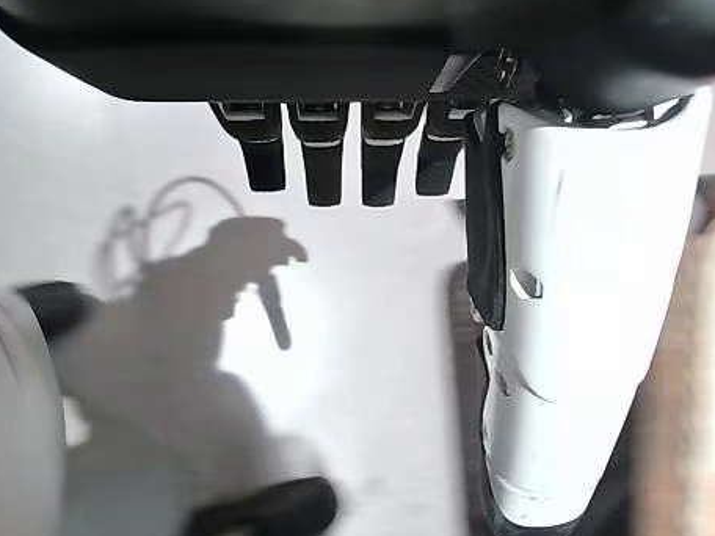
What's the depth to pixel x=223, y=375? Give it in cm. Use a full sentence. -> Pixel x=223, y=375 lies at roughly 60.1 cm from the camera.
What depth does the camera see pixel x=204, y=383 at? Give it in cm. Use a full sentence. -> Pixel x=204, y=383 has a depth from the camera of 59.8 cm.
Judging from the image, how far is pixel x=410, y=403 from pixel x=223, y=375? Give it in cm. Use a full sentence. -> The direct distance between pixel x=410, y=403 and pixel x=223, y=375 works out to 23.1 cm.
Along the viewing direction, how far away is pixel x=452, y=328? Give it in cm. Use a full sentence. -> Pixel x=452, y=328 sits 66.0 cm from the camera.
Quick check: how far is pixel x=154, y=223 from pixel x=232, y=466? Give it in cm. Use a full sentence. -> Pixel x=154, y=223 and pixel x=232, y=466 sit about 29.5 cm from each other.
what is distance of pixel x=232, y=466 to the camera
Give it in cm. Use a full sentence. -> Pixel x=232, y=466 sits 60.7 cm from the camera.
